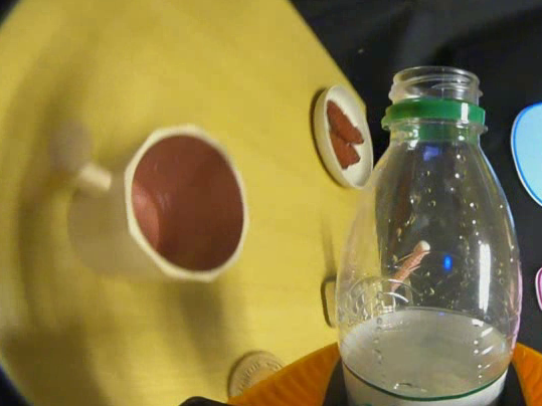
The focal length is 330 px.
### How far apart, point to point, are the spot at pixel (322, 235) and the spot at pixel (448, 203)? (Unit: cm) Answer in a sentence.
Measured point to point, the spot at pixel (322, 235) and the spot at pixel (448, 203) are 39.4 cm apart.

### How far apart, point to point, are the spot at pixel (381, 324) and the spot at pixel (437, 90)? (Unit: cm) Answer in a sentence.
Measured point to point, the spot at pixel (381, 324) and the spot at pixel (437, 90) are 8.2 cm apart.

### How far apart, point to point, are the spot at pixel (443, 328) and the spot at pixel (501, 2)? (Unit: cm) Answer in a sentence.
Measured point to point, the spot at pixel (443, 328) and the spot at pixel (501, 2) are 110.9 cm apart.

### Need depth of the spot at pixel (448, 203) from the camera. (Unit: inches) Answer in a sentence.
Seen from the camera, the spot at pixel (448, 203) lies at a depth of 3.1 in.

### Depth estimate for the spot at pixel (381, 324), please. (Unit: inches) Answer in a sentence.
From the lens, the spot at pixel (381, 324) is about 3.4 in away.

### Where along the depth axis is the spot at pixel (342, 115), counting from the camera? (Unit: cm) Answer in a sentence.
In camera coordinates, the spot at pixel (342, 115) has a depth of 61.1 cm.

